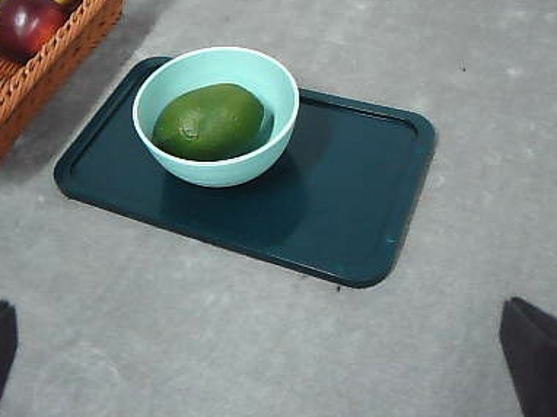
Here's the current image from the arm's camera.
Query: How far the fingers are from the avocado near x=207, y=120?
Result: That's about 0.351 metres.
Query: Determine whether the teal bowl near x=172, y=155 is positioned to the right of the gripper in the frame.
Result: Nope
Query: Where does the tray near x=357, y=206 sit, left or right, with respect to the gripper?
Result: Right!
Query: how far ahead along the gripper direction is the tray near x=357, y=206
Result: Around 0.325 metres forward.
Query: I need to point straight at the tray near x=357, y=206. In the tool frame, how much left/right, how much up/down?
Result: The gripper should go 0.072 metres right and 0.128 metres down.
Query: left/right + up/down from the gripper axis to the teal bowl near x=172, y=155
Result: Go 0.061 metres left and 0.093 metres down.
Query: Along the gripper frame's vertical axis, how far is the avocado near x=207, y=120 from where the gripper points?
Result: Move the gripper 0.069 metres down.
